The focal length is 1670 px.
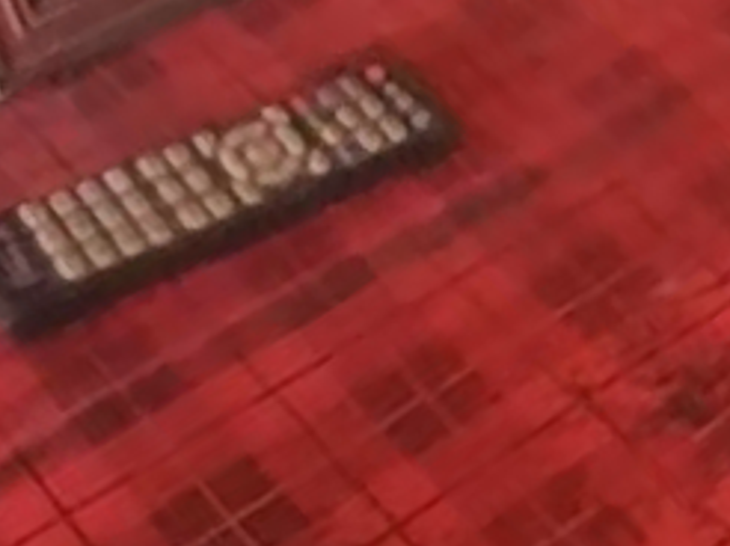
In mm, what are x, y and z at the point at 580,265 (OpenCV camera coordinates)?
(78, -3, 602)

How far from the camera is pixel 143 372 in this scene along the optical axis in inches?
22.64

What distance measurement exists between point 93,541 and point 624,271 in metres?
0.208

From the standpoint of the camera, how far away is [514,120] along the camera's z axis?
2.206ft

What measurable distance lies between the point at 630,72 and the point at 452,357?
166 mm

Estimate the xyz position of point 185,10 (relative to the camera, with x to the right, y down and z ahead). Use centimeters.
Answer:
(-7.3, -10.8, 69.4)

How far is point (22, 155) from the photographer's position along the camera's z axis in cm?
64.9

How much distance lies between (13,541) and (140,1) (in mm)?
248

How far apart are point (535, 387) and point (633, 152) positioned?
0.418 feet

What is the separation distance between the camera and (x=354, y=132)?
0.618 m

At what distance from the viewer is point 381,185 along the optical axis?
0.617 m

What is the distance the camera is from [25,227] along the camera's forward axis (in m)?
0.585

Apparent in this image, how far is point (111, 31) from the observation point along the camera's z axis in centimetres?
68.2

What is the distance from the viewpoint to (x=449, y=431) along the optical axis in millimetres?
554

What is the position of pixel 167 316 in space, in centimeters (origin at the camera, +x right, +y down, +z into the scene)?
(-6.8, 1.5, 58.9)

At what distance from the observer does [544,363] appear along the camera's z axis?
56.7 centimetres

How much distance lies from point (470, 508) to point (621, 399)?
0.218 ft

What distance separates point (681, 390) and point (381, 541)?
0.115 m
